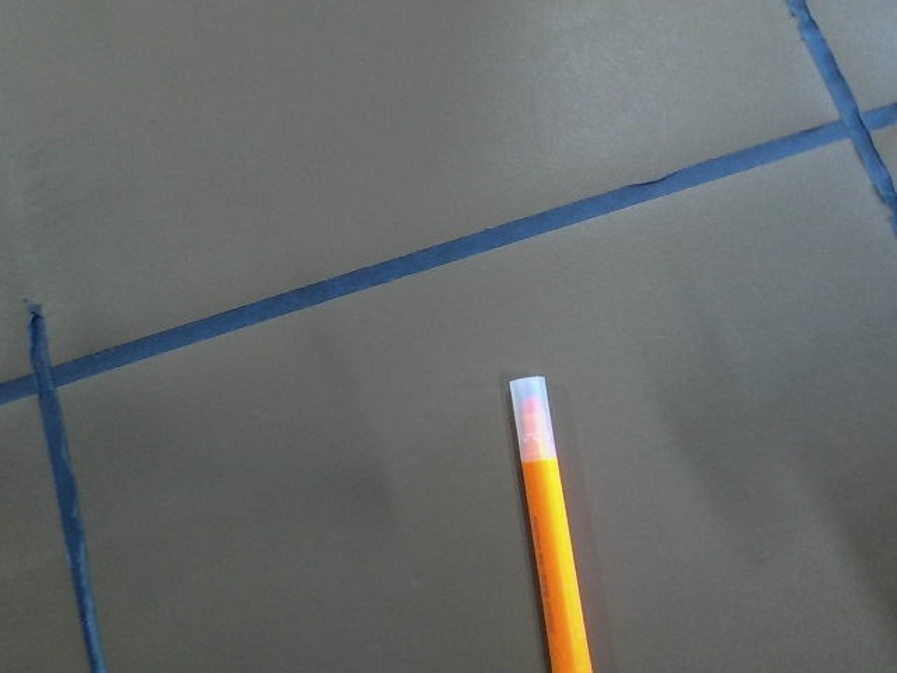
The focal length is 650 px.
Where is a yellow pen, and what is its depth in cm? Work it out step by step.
Position in the image: (562, 606)
Edges: (531, 529), (566, 523)
Span in pixels = √((566 - 531)² + (529 - 523)²) = 36 px
Physical span ≈ 1.4 cm
Depth = focal length · physical span / span in pixels = 650 · 1.4 / 36 = 25.3 cm
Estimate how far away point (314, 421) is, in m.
0.275
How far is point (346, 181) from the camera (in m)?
0.287
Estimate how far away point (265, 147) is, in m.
0.291
